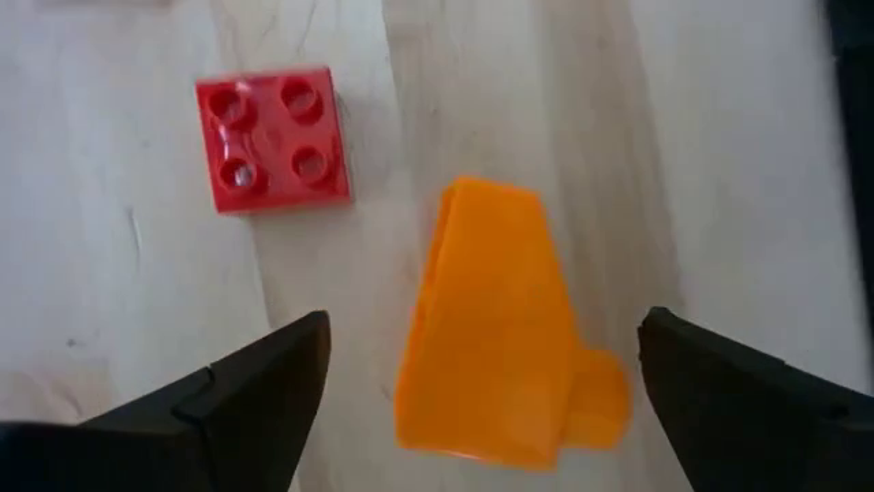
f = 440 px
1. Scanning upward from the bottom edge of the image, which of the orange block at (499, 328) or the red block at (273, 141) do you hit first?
the orange block
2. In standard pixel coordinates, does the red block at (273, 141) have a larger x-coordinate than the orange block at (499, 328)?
no
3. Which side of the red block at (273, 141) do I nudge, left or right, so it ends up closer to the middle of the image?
left
